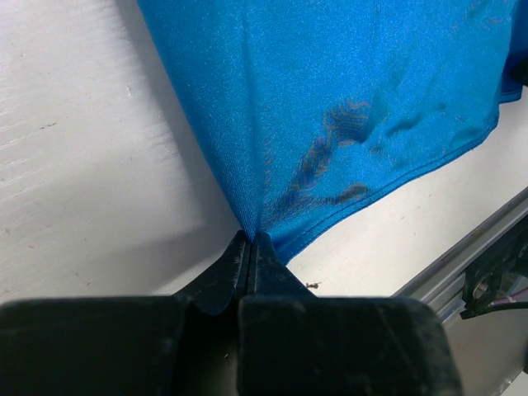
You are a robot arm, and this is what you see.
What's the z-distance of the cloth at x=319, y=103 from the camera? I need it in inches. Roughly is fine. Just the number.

6

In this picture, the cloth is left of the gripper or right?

right

